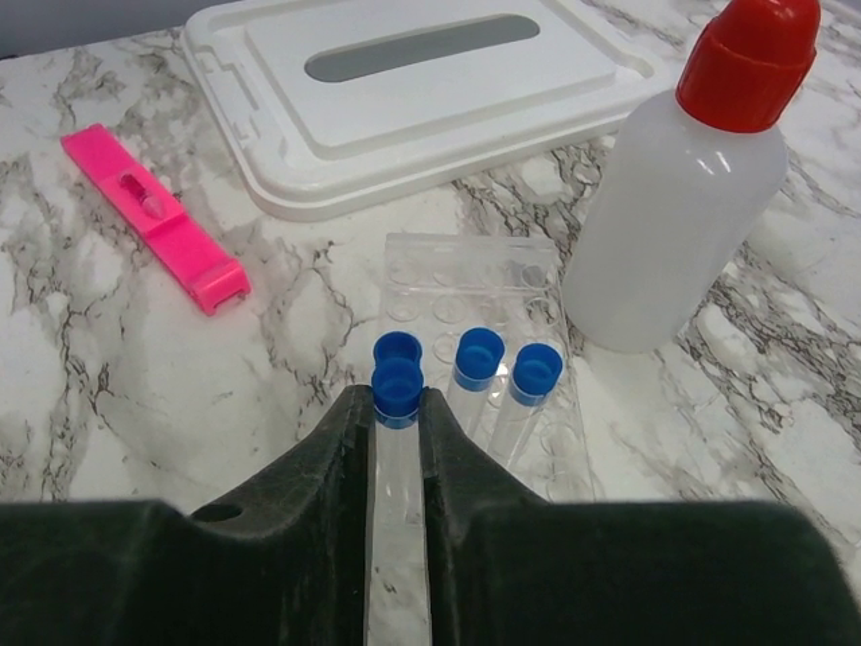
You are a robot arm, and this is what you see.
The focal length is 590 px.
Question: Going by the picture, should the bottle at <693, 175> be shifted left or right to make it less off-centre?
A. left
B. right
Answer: A

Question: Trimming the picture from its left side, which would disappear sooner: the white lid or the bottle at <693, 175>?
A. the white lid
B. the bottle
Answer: A

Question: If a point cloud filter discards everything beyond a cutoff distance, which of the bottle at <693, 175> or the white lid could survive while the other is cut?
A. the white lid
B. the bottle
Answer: B

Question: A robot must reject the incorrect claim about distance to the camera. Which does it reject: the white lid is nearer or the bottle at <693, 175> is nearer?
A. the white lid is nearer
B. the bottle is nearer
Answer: A

